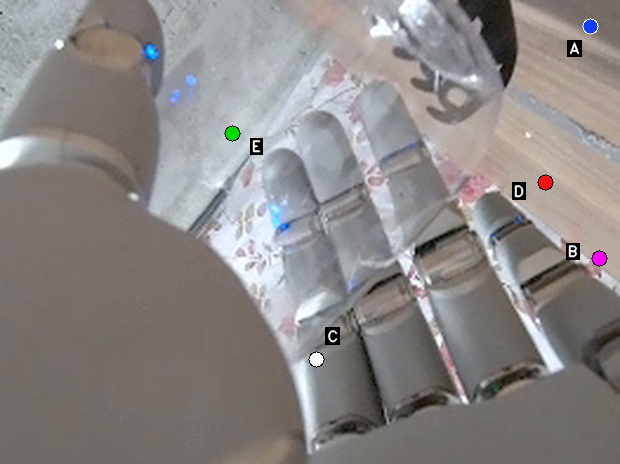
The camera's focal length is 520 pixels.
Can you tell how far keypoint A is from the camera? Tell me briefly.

0.182 m, roughly.

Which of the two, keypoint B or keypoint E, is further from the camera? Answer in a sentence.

Keypoint B lies farther out.

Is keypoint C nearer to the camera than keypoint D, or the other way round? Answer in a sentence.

Keypoint C is closest.

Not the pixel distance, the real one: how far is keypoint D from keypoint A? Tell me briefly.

About 0.226 m apart.

